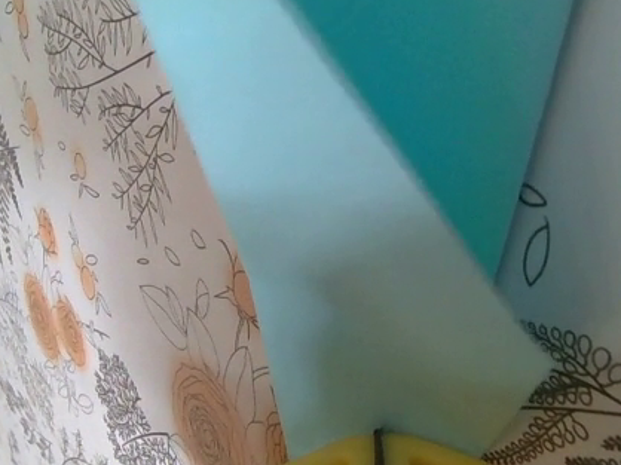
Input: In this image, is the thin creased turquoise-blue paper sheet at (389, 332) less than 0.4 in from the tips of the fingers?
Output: no
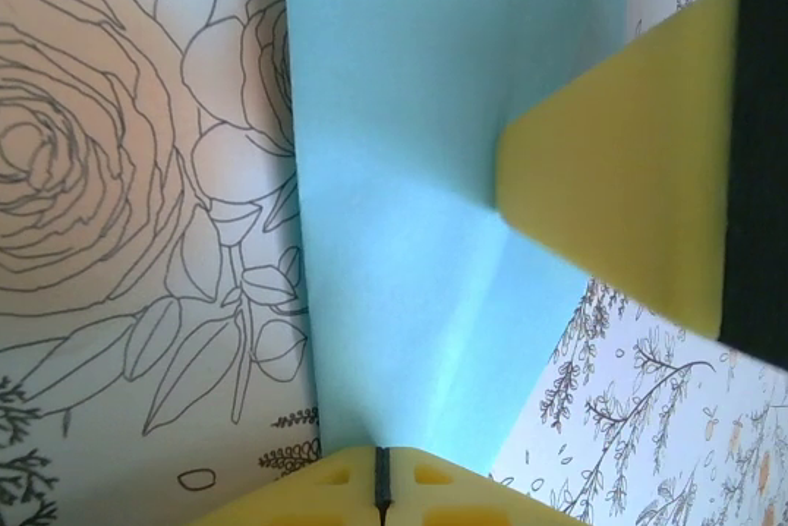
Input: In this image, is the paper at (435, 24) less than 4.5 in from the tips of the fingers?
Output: yes
